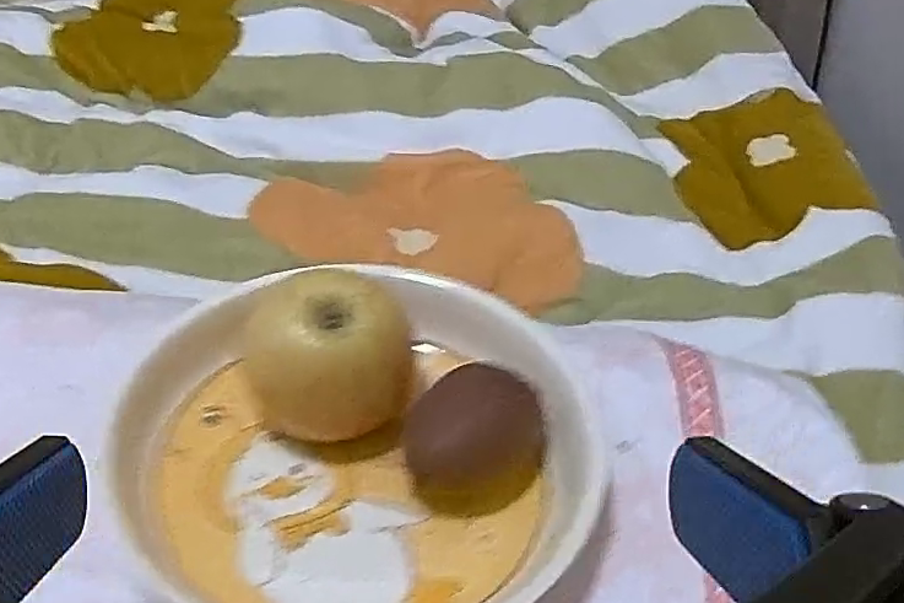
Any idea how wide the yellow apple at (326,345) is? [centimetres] 6.9 cm
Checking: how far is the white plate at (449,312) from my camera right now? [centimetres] 42.3 cm
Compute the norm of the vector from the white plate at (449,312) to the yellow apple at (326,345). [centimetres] 8.4 cm
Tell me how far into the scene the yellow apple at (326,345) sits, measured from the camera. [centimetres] 35.8 cm
